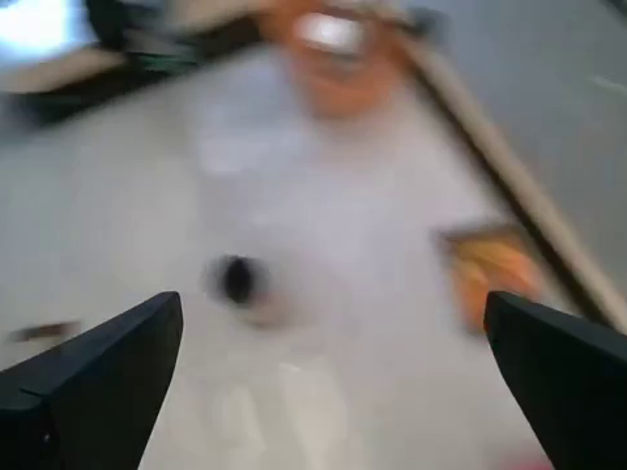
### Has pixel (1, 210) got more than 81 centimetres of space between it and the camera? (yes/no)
no

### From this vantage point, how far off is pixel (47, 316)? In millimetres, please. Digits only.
503

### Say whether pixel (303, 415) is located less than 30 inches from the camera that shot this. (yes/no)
yes

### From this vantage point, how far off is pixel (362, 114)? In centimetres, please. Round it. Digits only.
58

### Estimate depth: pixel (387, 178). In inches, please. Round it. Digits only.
21

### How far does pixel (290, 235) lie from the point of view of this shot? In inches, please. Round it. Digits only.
20

